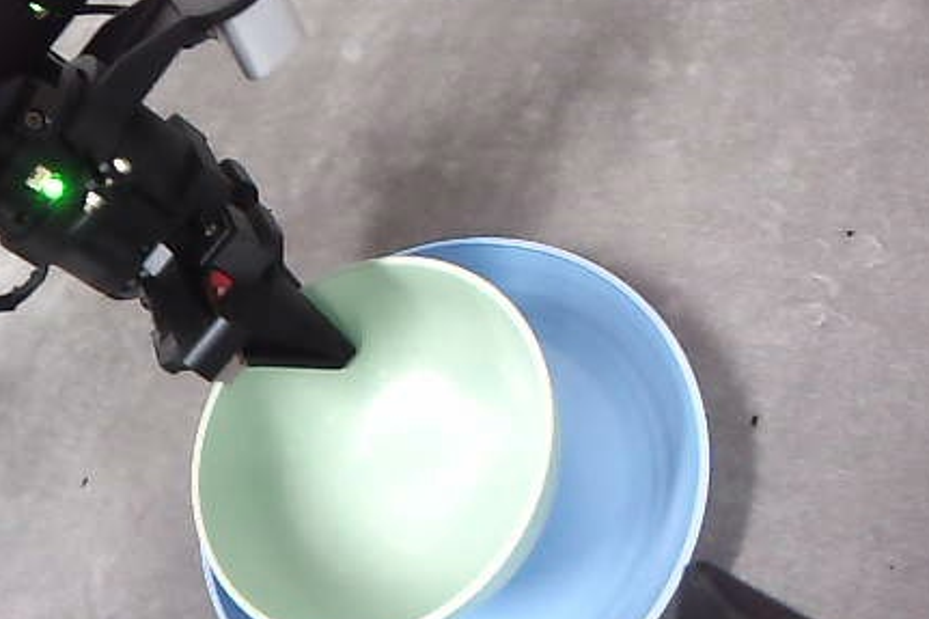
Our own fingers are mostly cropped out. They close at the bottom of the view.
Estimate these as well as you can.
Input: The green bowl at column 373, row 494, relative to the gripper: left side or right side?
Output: Right, I think.
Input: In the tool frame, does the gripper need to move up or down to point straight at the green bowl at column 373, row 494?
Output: You'd move down.
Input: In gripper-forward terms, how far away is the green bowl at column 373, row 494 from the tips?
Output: Around 23.1 centimeters forward.
